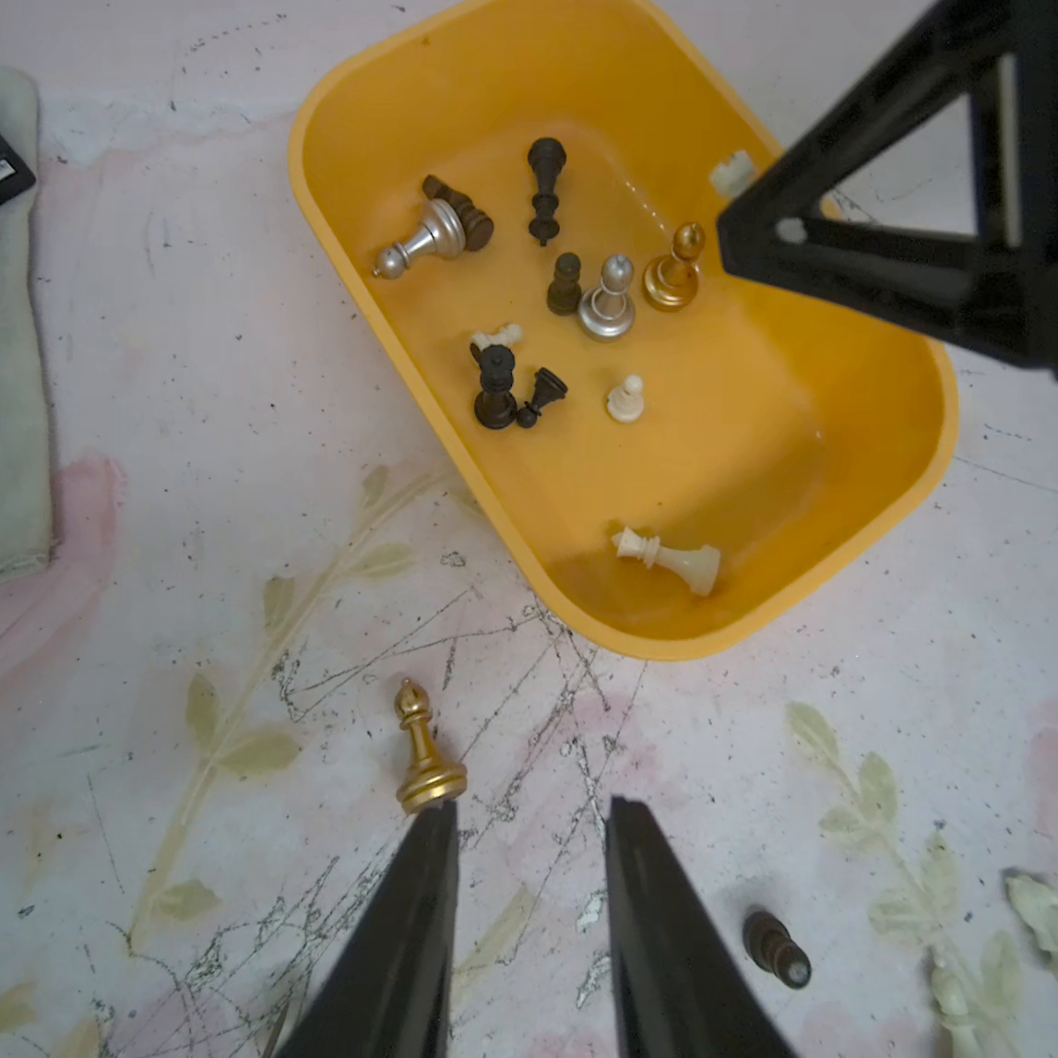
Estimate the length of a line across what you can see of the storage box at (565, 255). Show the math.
Physical size: about 24.5 cm
Endpoints: (389, 38), (828, 579)
Size in the image = sqrt((828 - 389)^2 + (579 - 38)^2) = 697 px
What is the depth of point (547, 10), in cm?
26.0
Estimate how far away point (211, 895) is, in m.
0.219
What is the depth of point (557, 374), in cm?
27.3
